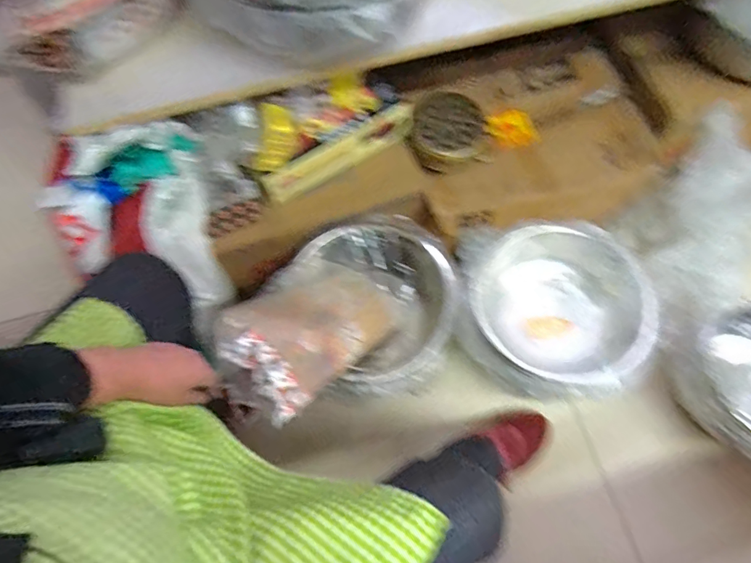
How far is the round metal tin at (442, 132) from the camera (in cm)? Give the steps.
Edge pixels: (443, 90), (443, 173)
Real size ≈ 16.1 cm
Apparent size = 173 - 90 = 83 px
Focal length ≈ 460 px
Distance from the camera = focal length * real size / apparent size = 460 * 16.1 / 83 = 89.2 cm
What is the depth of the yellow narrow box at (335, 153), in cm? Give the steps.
Edge pixels: (266, 194), (411, 114)
Real size ≈ 30.1 cm
Apparent size = sqrt((411 - 266)^2 + (194 - 114)^2) = 166 px
Distance from the camera = focal length * real size / apparent size = 460 * 30.1 / 166 = 83.4 cm
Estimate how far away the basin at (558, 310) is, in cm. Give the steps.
Edge pixels: (460, 312), (659, 312)
Real size ≈ 37.9 cm
Apparent size = 659 - 460 = 199 px
Distance from the camera = focal length * real size / apparent size = 460 * 37.9 / 199 = 87.6 cm
